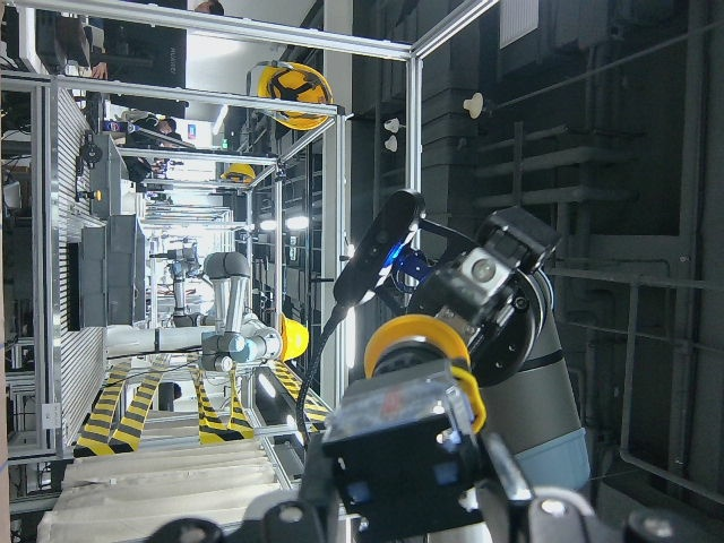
Q1. Measure the surface at (x=96, y=298) to the surface at (x=134, y=503), straight line.
[a] 5.981 m
[b] 2.864 m
[c] 1.371 m
A1. c

Q2. Now find how far the surface at (x=372, y=264) is from the surface at (x=462, y=454).
[a] 0.215 m
[b] 0.027 m
[c] 0.107 m
[d] 0.053 m
A2. a

Q3. Is the surface at (x=404, y=371) nearer to the camera than the surface at (x=286, y=97), or the other way round?
[a] the surface at (x=404, y=371)
[b] the surface at (x=286, y=97)
A3. a

